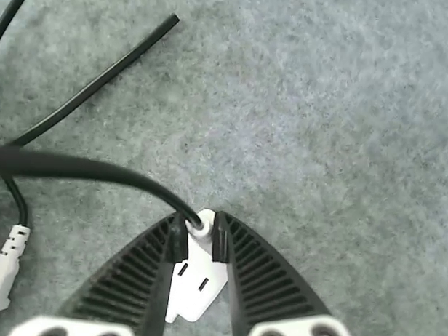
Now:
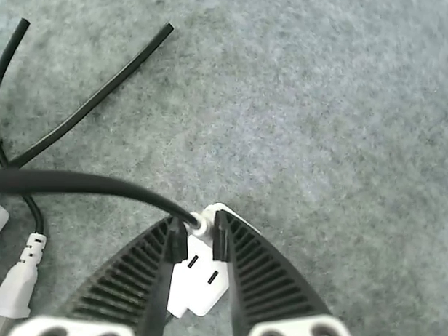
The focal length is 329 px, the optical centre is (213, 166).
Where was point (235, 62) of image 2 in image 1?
[239, 63]
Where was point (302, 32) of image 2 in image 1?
[311, 38]
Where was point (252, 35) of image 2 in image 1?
[260, 35]
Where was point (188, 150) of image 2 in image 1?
[183, 152]
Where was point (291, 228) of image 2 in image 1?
[278, 240]
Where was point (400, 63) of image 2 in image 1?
[406, 82]
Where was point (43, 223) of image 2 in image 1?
[27, 214]
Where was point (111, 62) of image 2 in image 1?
[110, 49]
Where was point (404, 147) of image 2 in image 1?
[397, 168]
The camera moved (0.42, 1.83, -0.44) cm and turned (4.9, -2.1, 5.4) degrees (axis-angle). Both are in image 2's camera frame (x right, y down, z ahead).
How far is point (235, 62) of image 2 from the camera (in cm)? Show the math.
Same point in image 1: (239, 63)
Lens distortion: small
Corrected for the turn = (239, 63) rotated by (-4.9, 2.1, -5.4) degrees = (242, 90)
Disparity in y = 90 - 62 = 28 px
Pixels from centre = 90 - 166 = -76 px
Depth = (focal length * move down - pixels from centre * move ahead) / disparity = (329 * 1.83 - (-76) * (-0.44)) / 28 = (602.07 - 33.44) / 28 = 568.63 / 28 = 20.3 cm
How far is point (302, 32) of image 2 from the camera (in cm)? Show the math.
Same point in image 1: (311, 38)
Lens distortion: small
Corrected for the turn = (311, 38) rotated by (-4.9, 2.1, -5.4) degrees = (310, 59)
Disparity in y = 59 - 32 = 27 px
Pixels from centre = 59 - 166 = -107 px
Depth = (focal length * move down - pixels from centre * move ahead) / disparity = (329 * 1.83 - (-107) * (-0.44)) / 27 = (602.07 - 47.08) / 27 = 554.99 / 27 = 20.6 cm
